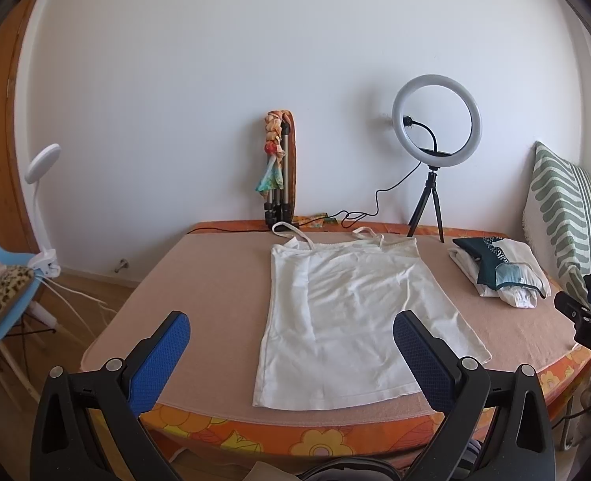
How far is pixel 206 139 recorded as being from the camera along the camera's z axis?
25.75 inches

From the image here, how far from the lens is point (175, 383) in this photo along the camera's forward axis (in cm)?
25.8

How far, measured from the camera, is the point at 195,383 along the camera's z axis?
264 mm

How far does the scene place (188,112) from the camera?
613mm

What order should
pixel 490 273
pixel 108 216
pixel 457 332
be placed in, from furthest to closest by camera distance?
pixel 108 216
pixel 490 273
pixel 457 332

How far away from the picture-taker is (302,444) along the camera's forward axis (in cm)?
19.8

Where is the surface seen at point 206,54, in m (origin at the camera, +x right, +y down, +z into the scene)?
(-0.260, -0.551, 0.524)

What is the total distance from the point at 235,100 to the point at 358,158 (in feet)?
1.294

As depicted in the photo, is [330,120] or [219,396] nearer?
[219,396]

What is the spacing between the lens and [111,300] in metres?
0.864

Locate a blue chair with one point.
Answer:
[14, 313]

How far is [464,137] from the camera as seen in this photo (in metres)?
0.582

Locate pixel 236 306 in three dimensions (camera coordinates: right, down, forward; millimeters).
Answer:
(-104, 117, 408)

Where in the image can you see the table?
(210, 295)

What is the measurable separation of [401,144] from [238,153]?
1.588 ft

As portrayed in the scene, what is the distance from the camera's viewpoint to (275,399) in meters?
0.247

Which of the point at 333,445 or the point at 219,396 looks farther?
the point at 219,396

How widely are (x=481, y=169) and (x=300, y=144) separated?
0.624m

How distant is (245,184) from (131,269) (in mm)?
708
